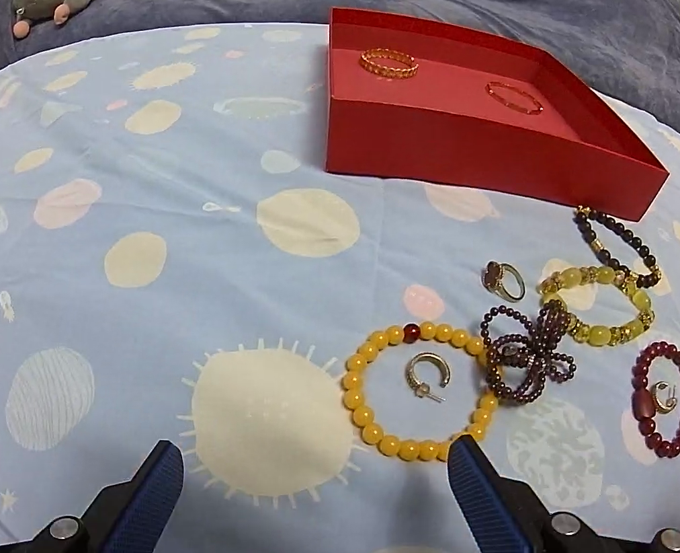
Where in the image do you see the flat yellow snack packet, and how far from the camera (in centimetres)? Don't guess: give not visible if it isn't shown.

not visible

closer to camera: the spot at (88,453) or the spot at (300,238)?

The spot at (88,453).

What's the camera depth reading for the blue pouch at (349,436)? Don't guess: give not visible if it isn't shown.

not visible

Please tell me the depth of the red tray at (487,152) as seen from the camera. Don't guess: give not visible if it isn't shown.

~22.4 cm.

